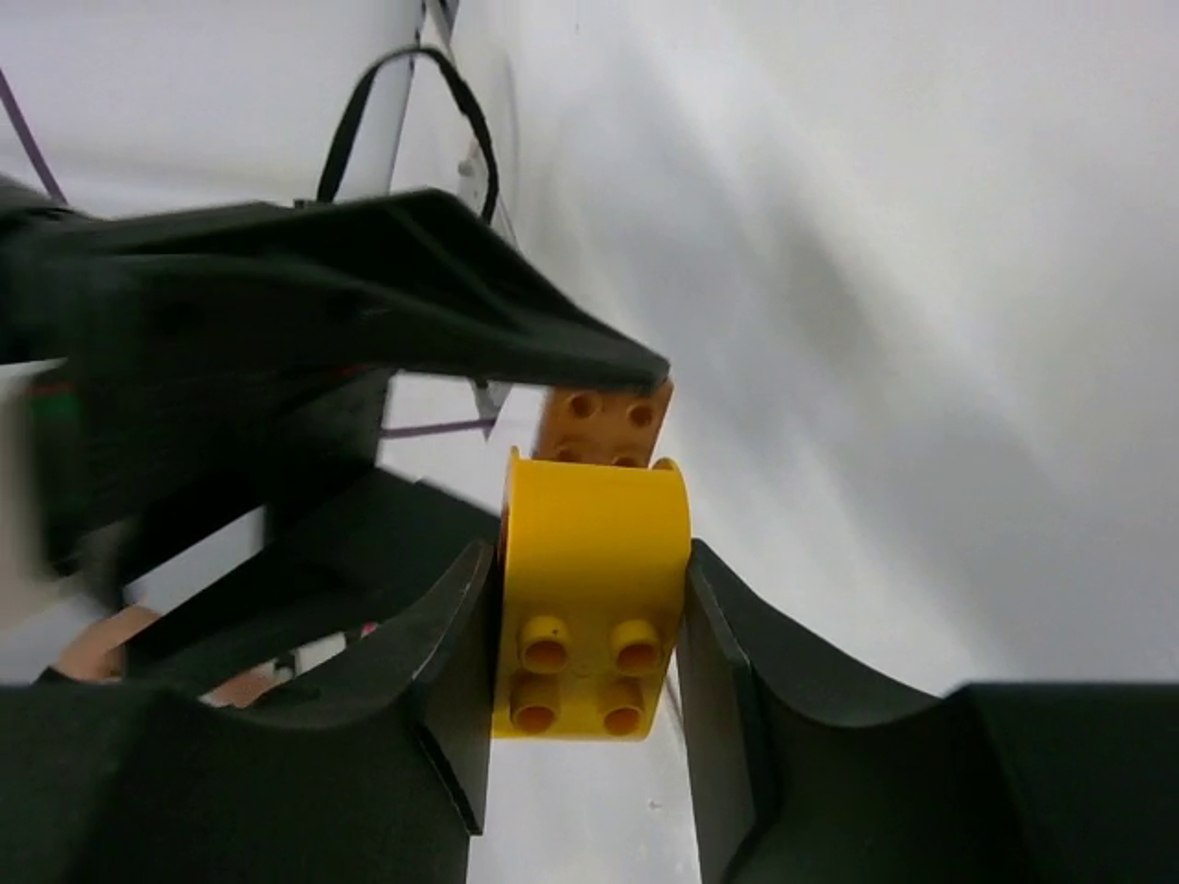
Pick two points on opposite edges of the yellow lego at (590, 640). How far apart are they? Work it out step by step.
True size ≈ 5.2 cm
Edge pixels: (585, 738), (601, 466)
Apparent size = √((601 - 585)² + (738 - 466)²) = 272 px
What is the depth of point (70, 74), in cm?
66.1
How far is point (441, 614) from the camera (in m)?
0.100
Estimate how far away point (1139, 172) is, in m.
0.172
